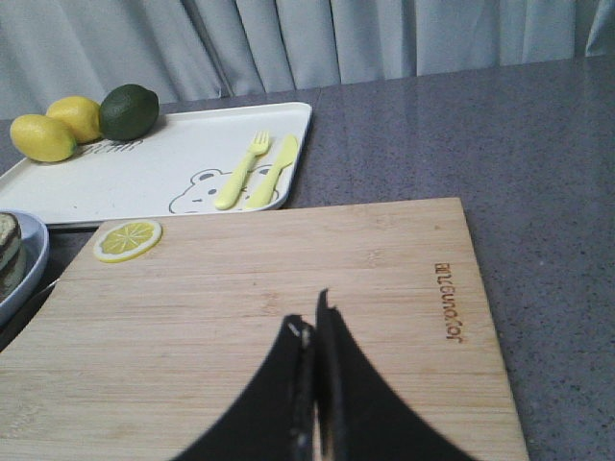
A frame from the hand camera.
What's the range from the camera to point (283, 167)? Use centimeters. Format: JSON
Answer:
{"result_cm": 51}
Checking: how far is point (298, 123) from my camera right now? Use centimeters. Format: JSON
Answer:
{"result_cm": 61}
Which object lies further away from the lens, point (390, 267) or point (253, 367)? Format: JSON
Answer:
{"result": "point (390, 267)"}
